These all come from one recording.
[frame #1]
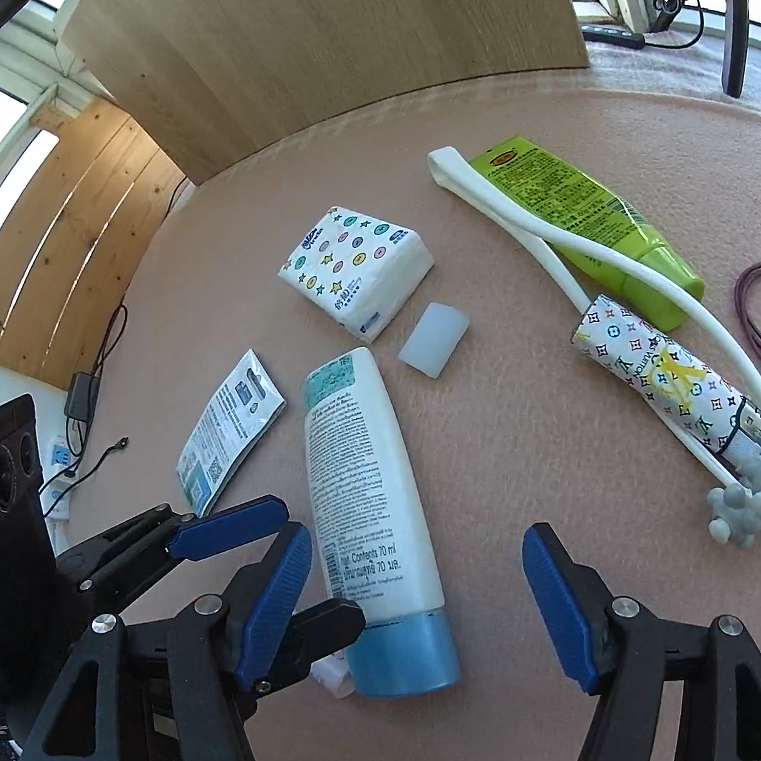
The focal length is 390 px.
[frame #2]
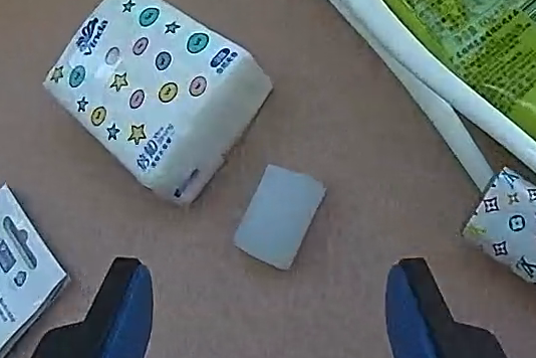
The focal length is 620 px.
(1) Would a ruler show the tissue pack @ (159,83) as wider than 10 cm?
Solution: no
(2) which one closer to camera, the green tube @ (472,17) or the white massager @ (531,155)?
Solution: white massager
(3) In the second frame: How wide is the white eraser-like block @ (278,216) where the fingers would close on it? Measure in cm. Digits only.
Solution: 2.0
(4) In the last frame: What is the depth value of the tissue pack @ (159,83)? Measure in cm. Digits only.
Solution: 20.1
